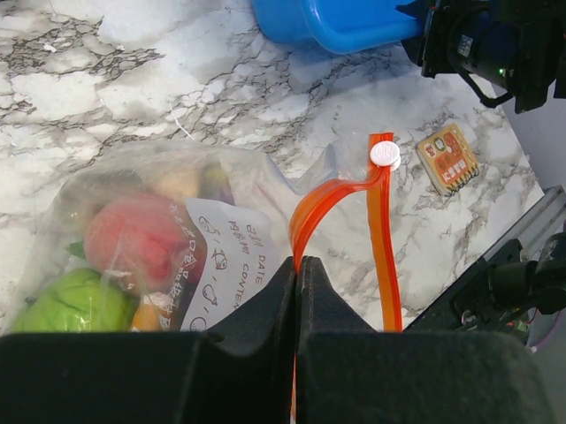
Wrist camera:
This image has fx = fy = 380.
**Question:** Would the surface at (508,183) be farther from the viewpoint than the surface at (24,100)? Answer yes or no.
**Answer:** Yes

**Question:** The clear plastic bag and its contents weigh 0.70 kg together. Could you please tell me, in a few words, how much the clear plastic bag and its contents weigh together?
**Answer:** 0.70 kg

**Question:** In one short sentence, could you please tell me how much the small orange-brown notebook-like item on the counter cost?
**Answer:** I'm sorry, but I can't tell its price from the photo.

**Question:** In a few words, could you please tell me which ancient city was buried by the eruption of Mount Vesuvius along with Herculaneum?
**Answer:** The city of Pompeii

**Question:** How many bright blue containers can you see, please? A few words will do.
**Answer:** Just one

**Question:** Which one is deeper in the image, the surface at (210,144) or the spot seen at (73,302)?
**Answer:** surface at (210,144)

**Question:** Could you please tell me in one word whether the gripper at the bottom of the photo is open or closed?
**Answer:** Closed

